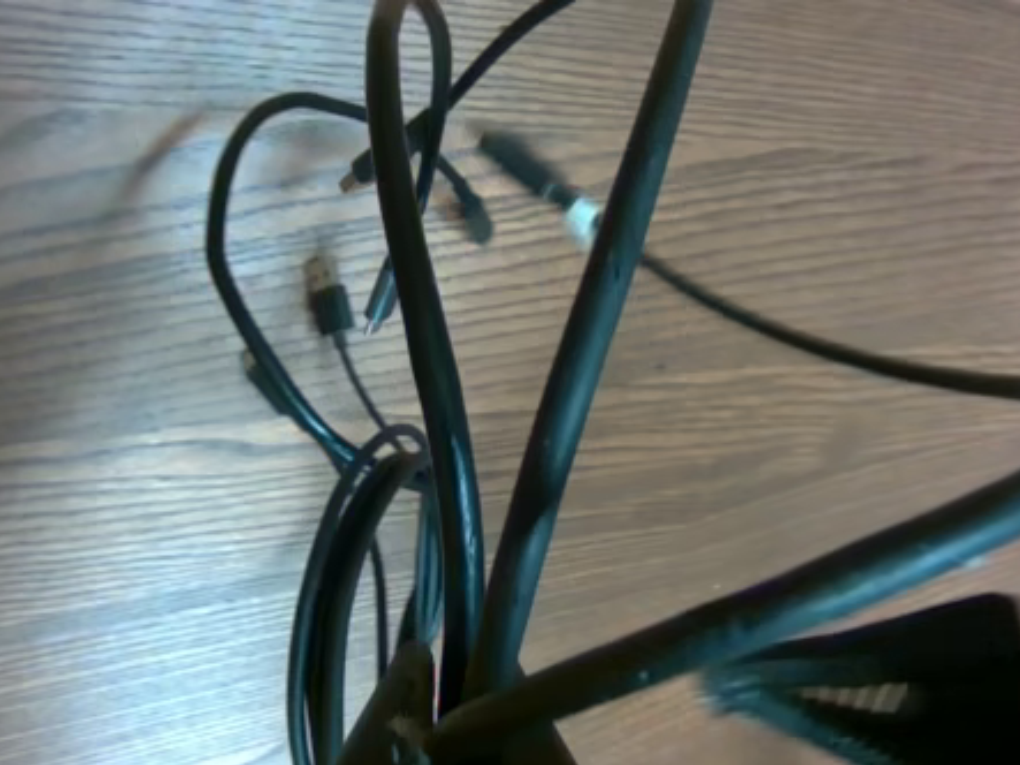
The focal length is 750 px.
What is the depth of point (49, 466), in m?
0.283
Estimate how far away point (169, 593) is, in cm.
31.7
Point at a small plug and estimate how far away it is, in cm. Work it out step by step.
Pixel: (330, 303)
Endpoints: (313, 257), (338, 331)
Apparent size = sqrt((338 - 313)^2 + (331 - 257)^2) = 78 px
True size: about 3.2 cm
Depth = focal length * true size / apparent size = 750 * 3.2 / 78 = 30.8 cm
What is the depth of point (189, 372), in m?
0.295
